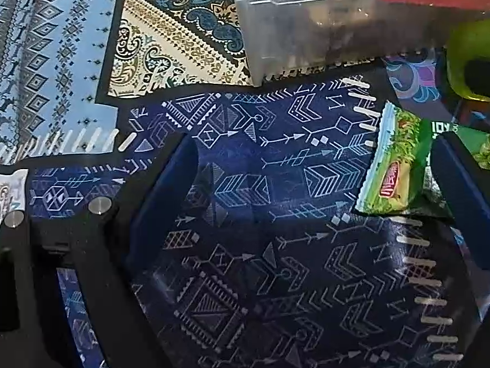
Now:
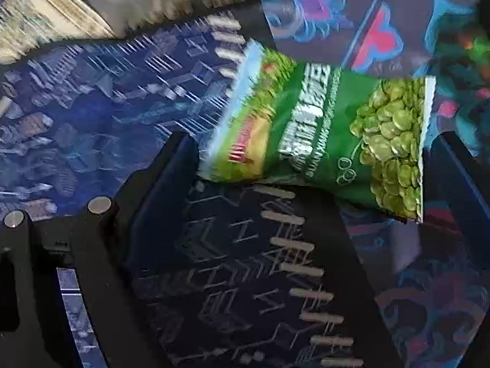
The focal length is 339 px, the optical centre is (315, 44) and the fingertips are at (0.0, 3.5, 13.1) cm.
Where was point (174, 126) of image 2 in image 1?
[320, 168]
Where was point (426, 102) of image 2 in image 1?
out of view
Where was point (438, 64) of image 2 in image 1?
out of view
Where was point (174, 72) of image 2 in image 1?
[316, 122]
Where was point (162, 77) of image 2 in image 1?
[305, 127]
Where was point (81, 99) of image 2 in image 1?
[223, 140]
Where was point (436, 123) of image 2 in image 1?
out of view
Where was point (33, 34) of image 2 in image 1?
[162, 75]
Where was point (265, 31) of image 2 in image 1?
[391, 92]
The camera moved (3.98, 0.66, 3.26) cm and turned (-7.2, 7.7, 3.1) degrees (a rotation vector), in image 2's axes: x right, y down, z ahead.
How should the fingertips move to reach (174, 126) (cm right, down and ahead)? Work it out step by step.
Match in image 1: (320, 168)
Lens distortion: too large to triangulate
Estimated depth ≈ 12.2 cm
Right of the camera ≈ -5.6 cm
Down from the camera ≈ 3.2 cm
Offset = (right, down, depth) − fingertips = (-5.6, 3.2, 12.2) − (0.0, 3.5, 13.1) = (-5.6, -0.3, -0.9) cm
Between the fingers? no
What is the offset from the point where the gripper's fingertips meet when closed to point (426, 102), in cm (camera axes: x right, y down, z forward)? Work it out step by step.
Match in image 1: out of view, so can't triangulate
Estimated depth ≈ 12.6 cm
Right of the camera ≈ 4.3 cm
Down from the camera ≈ 2.2 cm
Offset = (right, down, depth) − fingertips = (4.3, 2.2, 12.6) − (0.0, 3.5, 13.1) = (4.3, -1.3, -0.5) cm
Between the fingers? maybe
